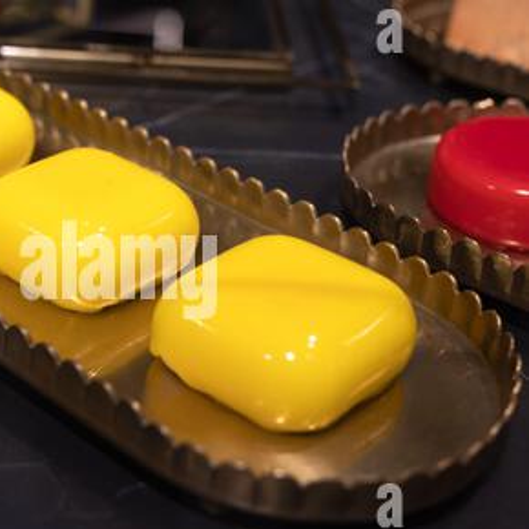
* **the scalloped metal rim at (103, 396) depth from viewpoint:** 53.8 centimeters
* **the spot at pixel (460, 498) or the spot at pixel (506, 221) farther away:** the spot at pixel (506, 221)
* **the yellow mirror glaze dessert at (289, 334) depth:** 54.6 centimeters
